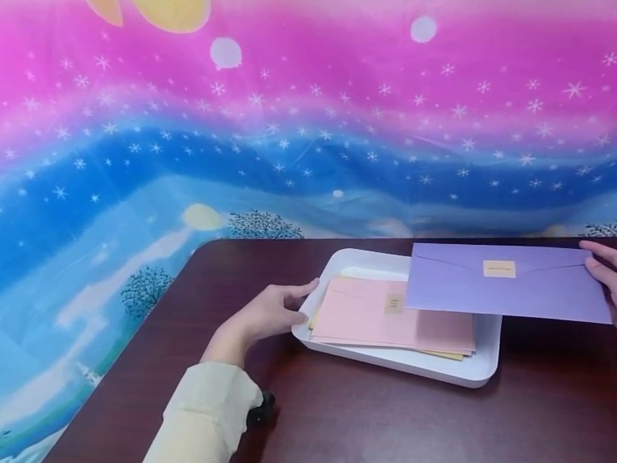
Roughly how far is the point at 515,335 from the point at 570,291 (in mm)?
124

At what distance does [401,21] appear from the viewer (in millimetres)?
372

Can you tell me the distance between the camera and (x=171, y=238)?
72.6 cm

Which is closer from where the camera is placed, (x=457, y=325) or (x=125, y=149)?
(x=457, y=325)

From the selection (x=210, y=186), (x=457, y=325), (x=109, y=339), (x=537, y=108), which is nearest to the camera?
(x=537, y=108)

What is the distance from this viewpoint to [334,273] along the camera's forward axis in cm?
60.9

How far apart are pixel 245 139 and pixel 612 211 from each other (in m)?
0.569

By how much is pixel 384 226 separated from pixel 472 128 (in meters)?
0.266

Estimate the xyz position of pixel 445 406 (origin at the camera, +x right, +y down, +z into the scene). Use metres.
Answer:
(0.159, 0.227, 0.436)

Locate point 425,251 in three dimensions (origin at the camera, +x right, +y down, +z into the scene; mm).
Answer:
(154, 30, 488)

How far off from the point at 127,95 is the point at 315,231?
1.207 feet

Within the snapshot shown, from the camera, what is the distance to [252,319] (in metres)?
0.480

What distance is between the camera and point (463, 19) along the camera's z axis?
356 millimetres

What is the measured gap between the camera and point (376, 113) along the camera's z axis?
460 millimetres

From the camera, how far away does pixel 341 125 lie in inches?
20.62

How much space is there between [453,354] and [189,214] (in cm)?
52.7

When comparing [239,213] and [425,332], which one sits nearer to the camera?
[425,332]

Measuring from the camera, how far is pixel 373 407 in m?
0.459

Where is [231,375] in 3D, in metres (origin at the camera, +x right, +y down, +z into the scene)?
(-0.076, 0.164, 0.421)

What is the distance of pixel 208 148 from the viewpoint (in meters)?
0.605

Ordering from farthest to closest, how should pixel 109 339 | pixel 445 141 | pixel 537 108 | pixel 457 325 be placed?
pixel 109 339 > pixel 457 325 > pixel 445 141 > pixel 537 108

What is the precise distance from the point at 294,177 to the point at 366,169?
112 mm

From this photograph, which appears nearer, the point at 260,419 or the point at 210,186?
the point at 260,419
